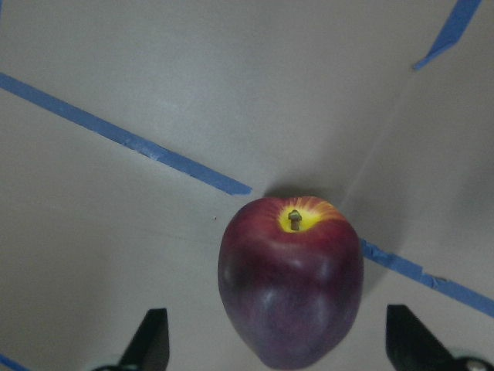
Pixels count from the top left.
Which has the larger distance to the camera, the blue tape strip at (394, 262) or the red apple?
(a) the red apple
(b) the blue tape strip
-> b
